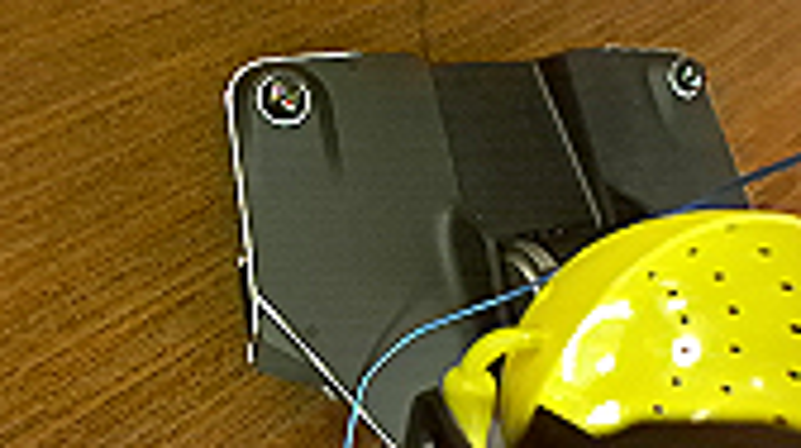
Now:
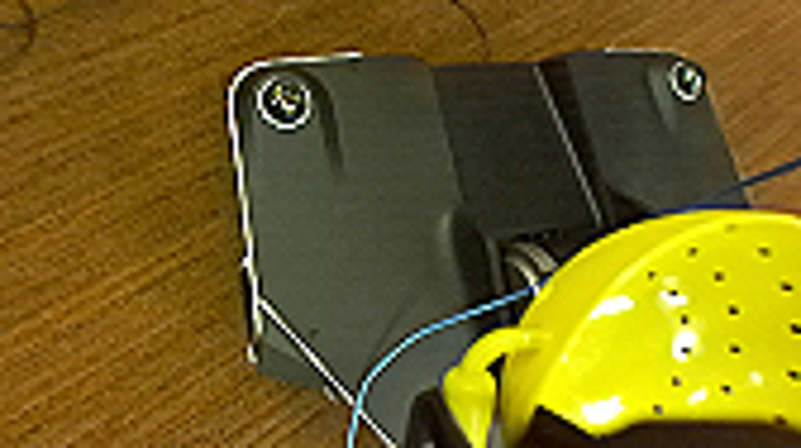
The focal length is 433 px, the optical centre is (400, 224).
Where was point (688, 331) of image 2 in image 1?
moved
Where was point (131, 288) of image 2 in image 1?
[71, 118]
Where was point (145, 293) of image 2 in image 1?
[86, 124]
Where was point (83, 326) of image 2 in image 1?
[22, 151]
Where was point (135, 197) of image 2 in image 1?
[78, 32]
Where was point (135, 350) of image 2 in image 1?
[75, 178]
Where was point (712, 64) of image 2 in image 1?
out of view
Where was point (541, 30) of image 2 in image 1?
out of view
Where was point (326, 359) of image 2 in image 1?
moved
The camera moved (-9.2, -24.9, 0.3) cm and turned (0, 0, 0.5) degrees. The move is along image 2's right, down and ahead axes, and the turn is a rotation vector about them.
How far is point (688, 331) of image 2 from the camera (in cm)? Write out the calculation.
Match in image 1: it moved, so can't triangulate
Depth by eye ~ 13.9 cm
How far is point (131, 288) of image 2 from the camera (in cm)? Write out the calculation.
Match in image 1: (71, 118)
Lens distortion: small
With the camera's turn undone = (71, 118) rotated by (0, 0, -0.5) degrees = (70, 121)
Parallax in y = 121 - 288 = -167 px
Pixels from centre = 121 - 224 = -103 px
Depth = (focal length * move down - pixels from centre * move ahead) / parallax = (433 * (-24.9) - (-103) * 0.3) / (-167) = (-10781.7 - (-30.9)) / (-167) = -10750.8 / (-167) = 64.4 cm
